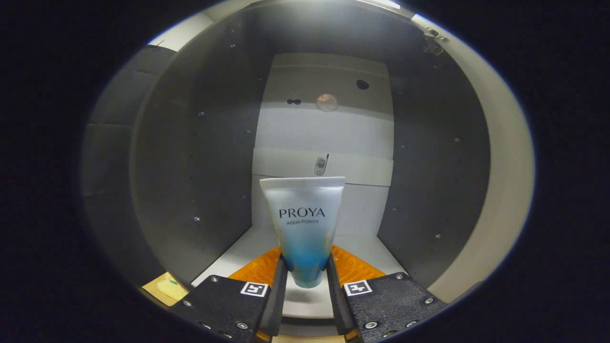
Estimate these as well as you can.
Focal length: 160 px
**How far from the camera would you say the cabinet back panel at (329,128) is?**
34.5 centimeters.

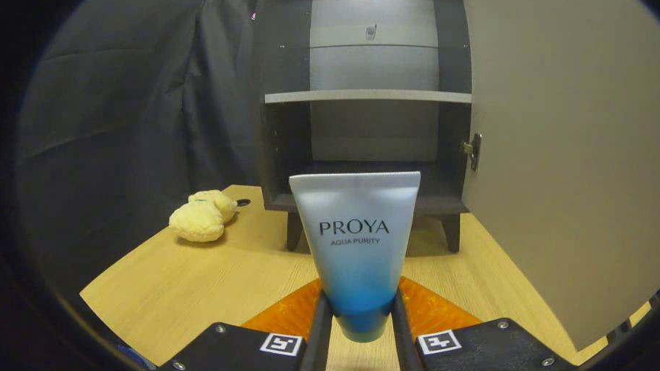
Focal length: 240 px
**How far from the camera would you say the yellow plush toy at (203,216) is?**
44.9 centimeters.

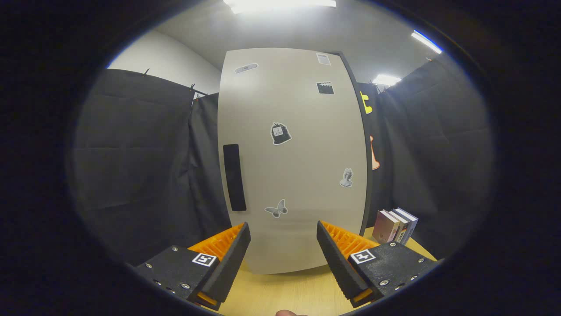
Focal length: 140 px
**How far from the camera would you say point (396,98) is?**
72.0 centimeters.

